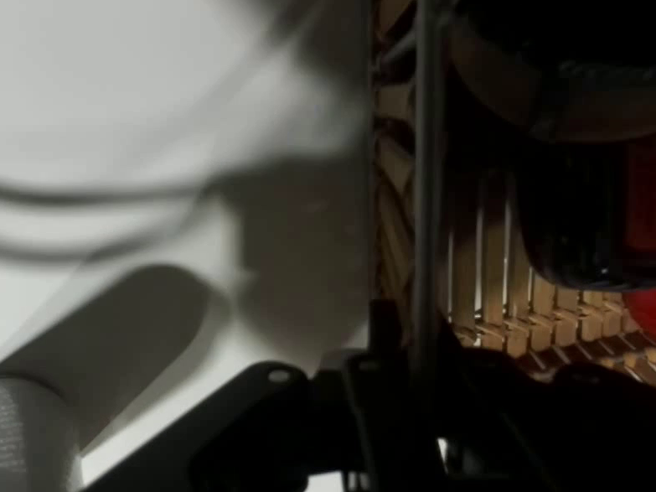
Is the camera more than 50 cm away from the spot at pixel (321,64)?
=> nope
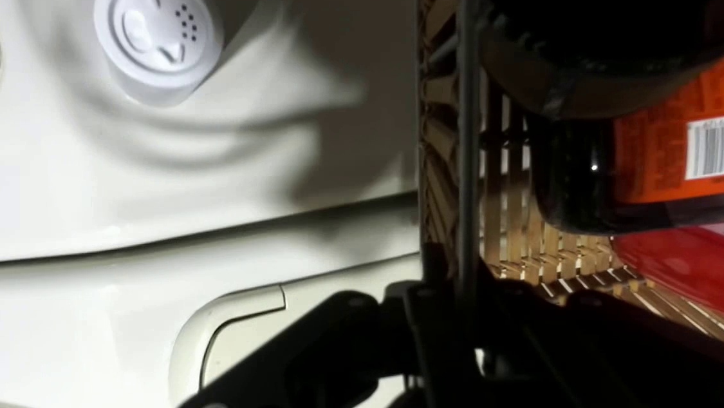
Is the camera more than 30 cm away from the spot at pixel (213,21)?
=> nope
